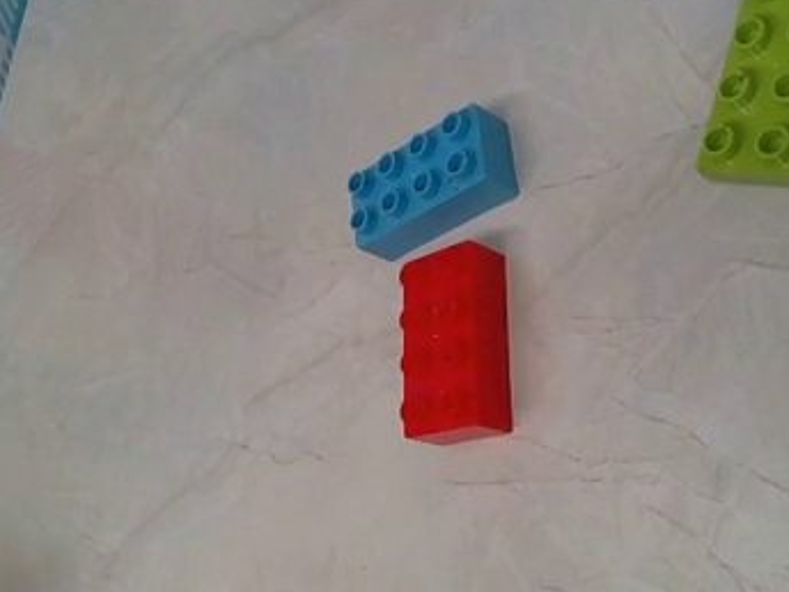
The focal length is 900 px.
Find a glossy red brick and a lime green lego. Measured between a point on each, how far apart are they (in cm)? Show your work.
Glossy red brick: pixel (455, 290), depth ≈ 30.1 cm
Lime green lego: pixel (785, 60), depth ≈ 24.8 cm
Offset across the image ≈ 10.7 cm
Depth offset = 30.1 − 24.8 = 5.3 cm
Straight-line distance = √(offset across the image² + depth offset²) = √(10.7² + 5.3²) = 11.9 cm
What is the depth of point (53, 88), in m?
0.643
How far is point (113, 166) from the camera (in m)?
0.548
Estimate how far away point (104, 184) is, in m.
0.550
